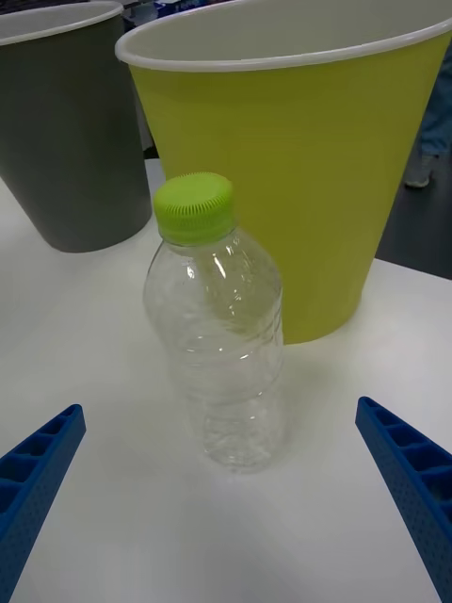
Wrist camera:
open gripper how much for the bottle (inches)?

2.3 in

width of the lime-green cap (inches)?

1.1 in

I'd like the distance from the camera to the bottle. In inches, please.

5.8 in

